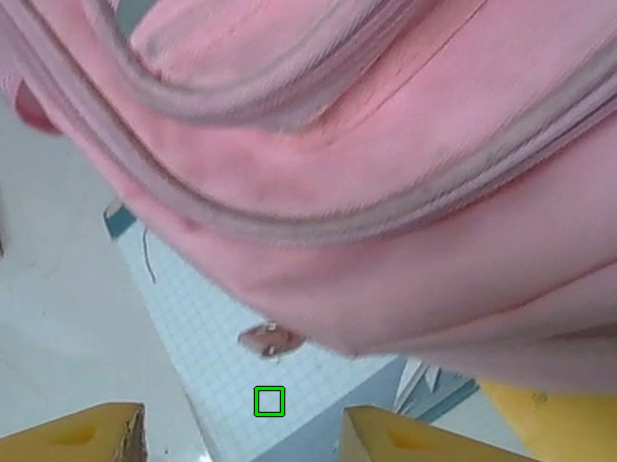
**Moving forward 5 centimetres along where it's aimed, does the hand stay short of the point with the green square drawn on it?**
Yes.

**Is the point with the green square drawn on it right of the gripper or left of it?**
Right.

